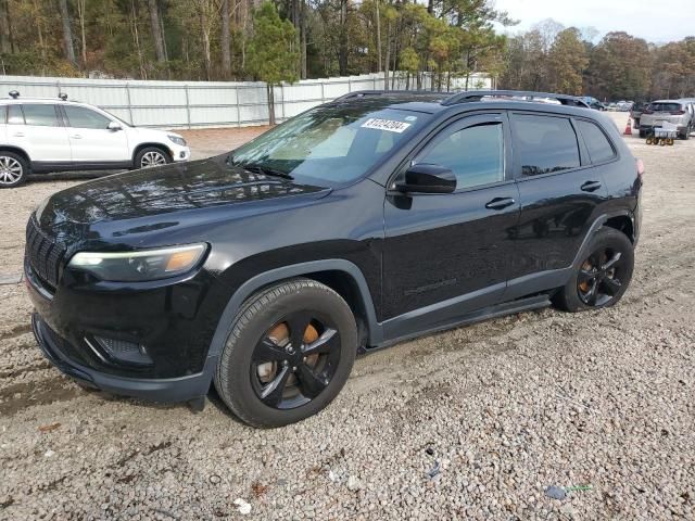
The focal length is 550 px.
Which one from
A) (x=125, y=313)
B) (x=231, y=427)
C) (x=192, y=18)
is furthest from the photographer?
(x=192, y=18)

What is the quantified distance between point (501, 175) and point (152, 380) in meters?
2.52

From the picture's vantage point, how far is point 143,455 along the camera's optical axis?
2719 mm

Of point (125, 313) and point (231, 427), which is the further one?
point (231, 427)

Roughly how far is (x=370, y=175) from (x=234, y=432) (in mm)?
1590

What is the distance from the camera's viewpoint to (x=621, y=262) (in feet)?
15.4

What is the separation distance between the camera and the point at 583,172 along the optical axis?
4227 millimetres

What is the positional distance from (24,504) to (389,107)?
300 cm

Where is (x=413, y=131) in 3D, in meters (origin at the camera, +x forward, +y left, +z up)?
(3.31, -0.40, 0.78)

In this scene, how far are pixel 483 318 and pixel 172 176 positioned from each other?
228cm

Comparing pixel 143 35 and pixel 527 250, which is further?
pixel 143 35

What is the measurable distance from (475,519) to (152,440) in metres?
1.63

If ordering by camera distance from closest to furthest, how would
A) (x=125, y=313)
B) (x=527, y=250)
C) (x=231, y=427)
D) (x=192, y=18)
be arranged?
1. (x=125, y=313)
2. (x=231, y=427)
3. (x=527, y=250)
4. (x=192, y=18)

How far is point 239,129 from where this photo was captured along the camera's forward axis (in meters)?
25.7

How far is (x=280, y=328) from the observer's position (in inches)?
112

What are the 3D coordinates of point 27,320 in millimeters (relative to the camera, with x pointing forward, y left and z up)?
(4125, 2402, -453)

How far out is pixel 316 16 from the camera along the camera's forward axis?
149 ft

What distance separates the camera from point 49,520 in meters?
2.28

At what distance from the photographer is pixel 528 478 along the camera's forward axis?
266cm

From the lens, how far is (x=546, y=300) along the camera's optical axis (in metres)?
4.29

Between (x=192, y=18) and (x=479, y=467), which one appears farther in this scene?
(x=192, y=18)

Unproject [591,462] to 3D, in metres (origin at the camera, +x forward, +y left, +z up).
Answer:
(2.78, -1.23, -1.03)

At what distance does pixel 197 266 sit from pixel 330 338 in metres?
0.86
